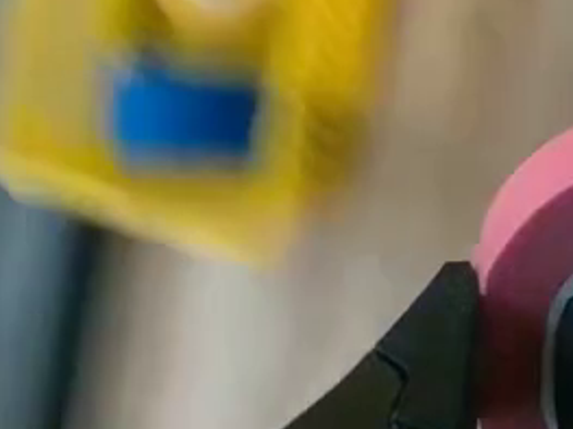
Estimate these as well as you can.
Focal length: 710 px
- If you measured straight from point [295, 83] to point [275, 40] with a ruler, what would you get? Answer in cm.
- 6.6 centimeters
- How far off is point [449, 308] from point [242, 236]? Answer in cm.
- 10.4 centimeters
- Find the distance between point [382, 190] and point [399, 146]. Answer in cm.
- 1.5 centimeters
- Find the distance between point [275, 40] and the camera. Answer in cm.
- 24.0 centimeters
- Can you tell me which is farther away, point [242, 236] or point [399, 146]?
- Point [399, 146]
